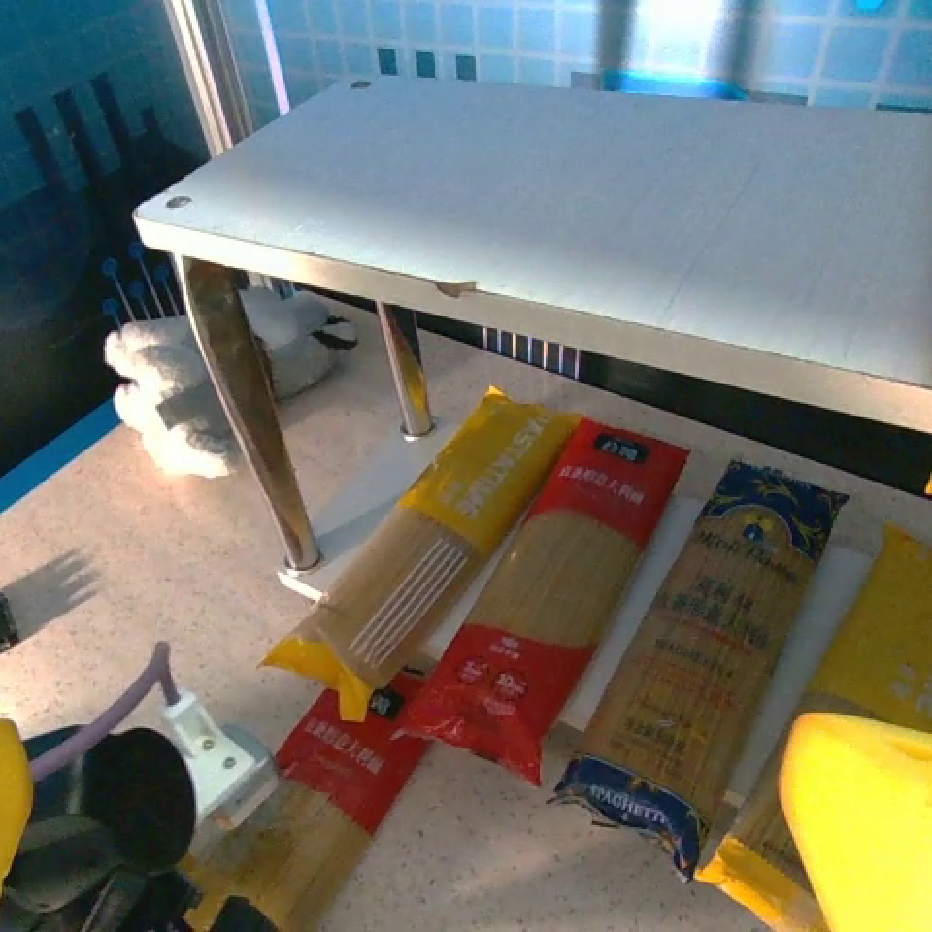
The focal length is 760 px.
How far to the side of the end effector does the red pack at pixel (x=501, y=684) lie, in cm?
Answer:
right: 6.1 centimeters
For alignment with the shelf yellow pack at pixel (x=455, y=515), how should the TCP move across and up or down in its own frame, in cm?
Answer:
right: 4.2 centimeters and down: 19.4 centimeters
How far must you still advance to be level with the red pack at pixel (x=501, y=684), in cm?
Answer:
about 27.0 centimeters
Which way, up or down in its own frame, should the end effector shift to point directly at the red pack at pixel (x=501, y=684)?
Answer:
down
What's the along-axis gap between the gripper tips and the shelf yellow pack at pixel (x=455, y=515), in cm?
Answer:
about 40.4 centimeters
